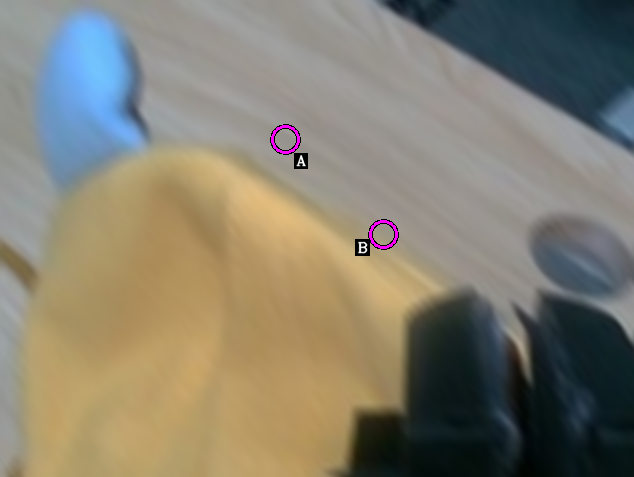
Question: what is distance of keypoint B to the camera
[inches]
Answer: 14.5 inches

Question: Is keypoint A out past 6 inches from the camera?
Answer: yep

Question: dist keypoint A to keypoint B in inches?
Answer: 2.7 inches

